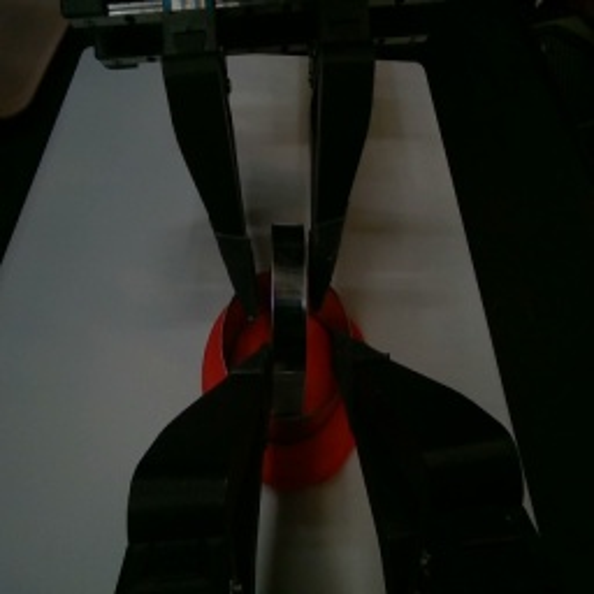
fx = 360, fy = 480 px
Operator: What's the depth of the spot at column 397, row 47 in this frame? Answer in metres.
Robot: 0.279 m.
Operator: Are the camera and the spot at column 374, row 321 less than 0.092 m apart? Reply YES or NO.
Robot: NO.
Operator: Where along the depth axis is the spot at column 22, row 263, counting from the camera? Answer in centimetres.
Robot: 18.7 cm.
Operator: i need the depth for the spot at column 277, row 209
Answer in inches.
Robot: 8.3 in.
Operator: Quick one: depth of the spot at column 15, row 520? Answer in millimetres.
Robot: 143 mm.
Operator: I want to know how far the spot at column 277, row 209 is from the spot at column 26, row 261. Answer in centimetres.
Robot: 13.5 cm.
